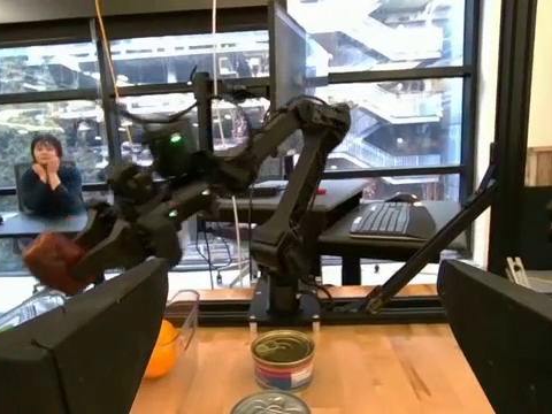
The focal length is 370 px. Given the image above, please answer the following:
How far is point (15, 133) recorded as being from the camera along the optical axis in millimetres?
2938

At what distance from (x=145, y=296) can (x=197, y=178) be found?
432 mm

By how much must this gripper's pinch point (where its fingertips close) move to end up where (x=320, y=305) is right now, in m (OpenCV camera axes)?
(0.079, 0.172, 0.620)

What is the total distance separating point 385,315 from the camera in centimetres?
71.4

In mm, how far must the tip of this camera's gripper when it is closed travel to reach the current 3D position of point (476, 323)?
46

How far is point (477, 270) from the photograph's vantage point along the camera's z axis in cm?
9.7

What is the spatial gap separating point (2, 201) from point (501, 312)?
3.737 meters

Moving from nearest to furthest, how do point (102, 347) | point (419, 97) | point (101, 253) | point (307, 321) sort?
point (102, 347), point (101, 253), point (307, 321), point (419, 97)

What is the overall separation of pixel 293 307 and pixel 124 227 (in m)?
0.351

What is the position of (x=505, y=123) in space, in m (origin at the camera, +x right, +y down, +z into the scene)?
(0.392, -0.143, 0.646)

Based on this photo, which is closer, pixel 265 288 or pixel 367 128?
pixel 265 288

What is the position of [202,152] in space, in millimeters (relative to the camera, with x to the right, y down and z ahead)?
(-100, -74, 507)

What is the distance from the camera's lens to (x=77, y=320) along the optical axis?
0.222 feet

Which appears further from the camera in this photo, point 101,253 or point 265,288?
point 265,288

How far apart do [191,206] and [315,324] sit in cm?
34.4

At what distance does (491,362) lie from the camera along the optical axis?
0.085 m

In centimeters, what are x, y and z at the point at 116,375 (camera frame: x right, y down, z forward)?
(-3.4, 3.6, 7.8)

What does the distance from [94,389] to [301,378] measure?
1.648 feet

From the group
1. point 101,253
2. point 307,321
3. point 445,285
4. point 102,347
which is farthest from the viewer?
point 307,321

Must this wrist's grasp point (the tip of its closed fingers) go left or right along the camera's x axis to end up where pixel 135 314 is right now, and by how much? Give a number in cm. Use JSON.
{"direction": "left", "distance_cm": 3.9}

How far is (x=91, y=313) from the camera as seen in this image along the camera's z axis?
7.1 cm

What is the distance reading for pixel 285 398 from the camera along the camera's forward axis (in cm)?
46.0

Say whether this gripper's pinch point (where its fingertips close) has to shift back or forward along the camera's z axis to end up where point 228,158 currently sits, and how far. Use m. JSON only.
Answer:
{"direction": "forward", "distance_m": 0.414}

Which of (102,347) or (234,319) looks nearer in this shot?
(102,347)

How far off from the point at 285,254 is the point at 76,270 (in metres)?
0.314

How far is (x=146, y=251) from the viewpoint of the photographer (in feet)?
1.494

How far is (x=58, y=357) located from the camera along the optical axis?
0.060m
